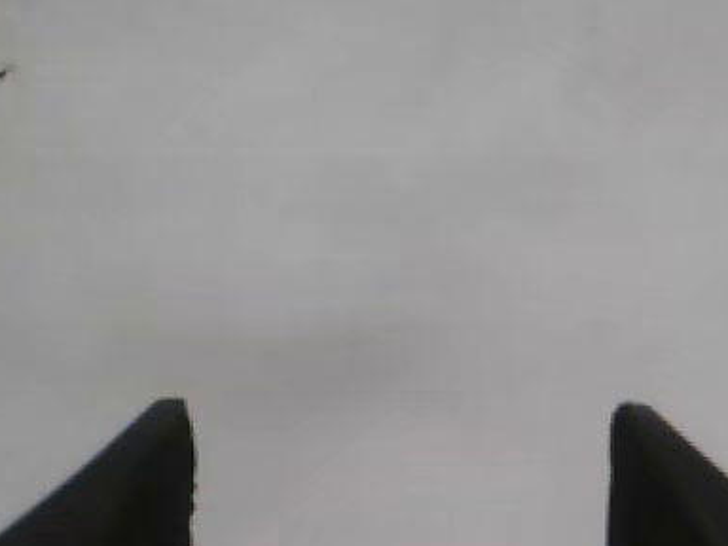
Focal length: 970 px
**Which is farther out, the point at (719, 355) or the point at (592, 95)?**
The point at (592, 95).

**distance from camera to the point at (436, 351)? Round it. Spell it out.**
Thirty-five centimetres.

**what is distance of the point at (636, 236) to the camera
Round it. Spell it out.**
Thirty-seven centimetres.

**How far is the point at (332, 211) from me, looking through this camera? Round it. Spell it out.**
Thirty-eight centimetres.

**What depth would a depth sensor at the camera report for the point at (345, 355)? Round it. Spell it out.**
Thirty-five centimetres.

